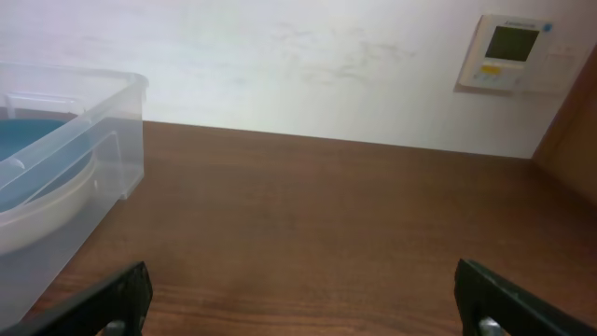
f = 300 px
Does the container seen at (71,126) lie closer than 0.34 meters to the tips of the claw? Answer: yes
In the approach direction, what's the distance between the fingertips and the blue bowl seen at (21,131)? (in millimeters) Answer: about 279 millimeters
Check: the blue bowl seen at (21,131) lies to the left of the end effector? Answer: yes
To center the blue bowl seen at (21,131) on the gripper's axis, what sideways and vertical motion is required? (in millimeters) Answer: 338 millimeters to the left / 42 millimeters down
